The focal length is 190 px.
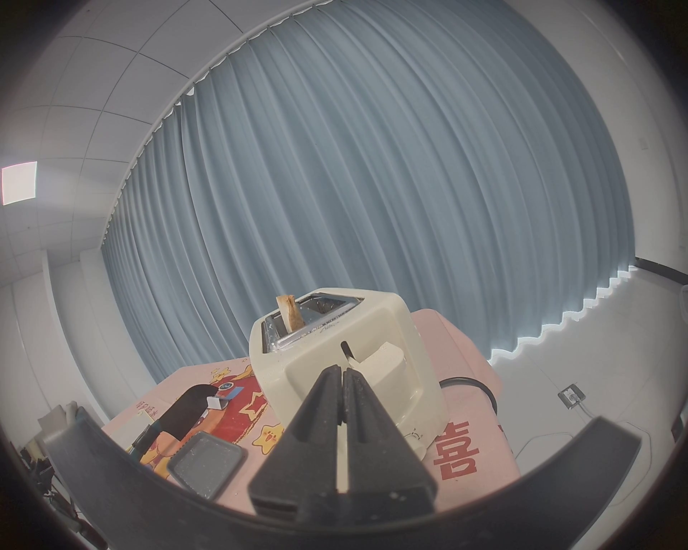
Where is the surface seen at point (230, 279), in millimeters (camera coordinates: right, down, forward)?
(-744, 34, 1108)

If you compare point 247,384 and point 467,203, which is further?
point 467,203

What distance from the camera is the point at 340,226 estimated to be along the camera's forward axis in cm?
91.9

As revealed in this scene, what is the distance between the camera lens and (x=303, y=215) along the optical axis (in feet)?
3.07

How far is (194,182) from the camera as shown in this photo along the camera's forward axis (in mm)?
1004

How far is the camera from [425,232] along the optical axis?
0.84 metres

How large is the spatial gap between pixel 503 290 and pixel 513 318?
199 millimetres

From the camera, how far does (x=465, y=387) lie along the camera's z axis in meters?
0.18

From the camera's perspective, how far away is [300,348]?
11.0 centimetres

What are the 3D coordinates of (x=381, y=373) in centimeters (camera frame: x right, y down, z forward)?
(2.2, 5.9, 10.2)

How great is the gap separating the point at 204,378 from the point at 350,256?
0.81m

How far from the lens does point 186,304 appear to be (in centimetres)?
130.0

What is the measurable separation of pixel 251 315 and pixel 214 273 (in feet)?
1.29

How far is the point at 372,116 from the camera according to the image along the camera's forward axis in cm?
75.1

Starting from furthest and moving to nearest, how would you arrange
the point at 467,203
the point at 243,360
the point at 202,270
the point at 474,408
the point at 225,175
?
the point at 202,270 → the point at 225,175 → the point at 467,203 → the point at 243,360 → the point at 474,408

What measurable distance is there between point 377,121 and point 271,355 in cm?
106.6

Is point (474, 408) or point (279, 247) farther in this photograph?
point (279, 247)

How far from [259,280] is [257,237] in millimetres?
269

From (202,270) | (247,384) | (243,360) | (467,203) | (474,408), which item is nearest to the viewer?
(474,408)

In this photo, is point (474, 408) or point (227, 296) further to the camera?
point (227, 296)

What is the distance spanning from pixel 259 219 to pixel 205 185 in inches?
22.14

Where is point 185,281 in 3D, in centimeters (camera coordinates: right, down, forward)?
(-129.3, 5.6, 123.0)

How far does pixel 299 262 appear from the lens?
97.6 centimetres
